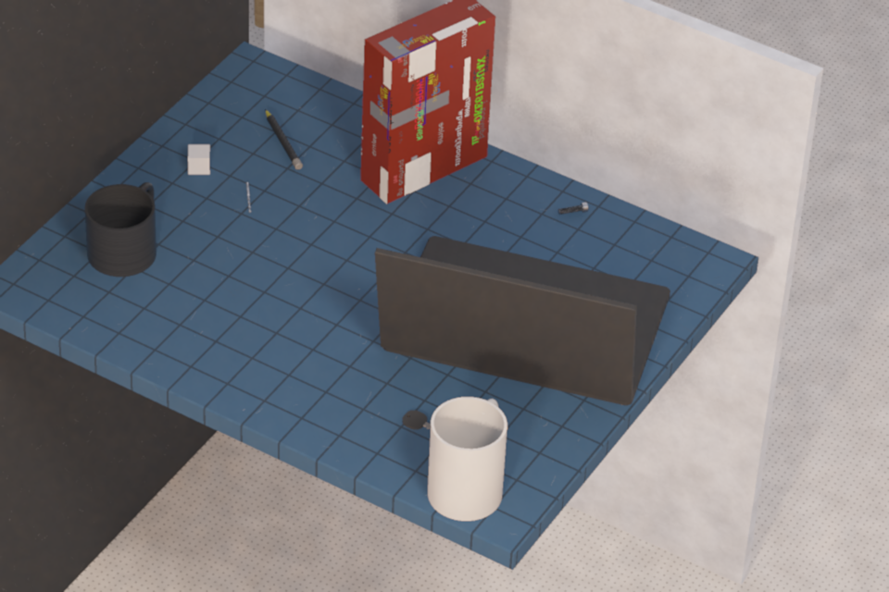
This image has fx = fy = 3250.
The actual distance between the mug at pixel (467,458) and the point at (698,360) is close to 2.6 feet.
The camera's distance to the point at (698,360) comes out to 14.3 feet.
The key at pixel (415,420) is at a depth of 12.6 feet.
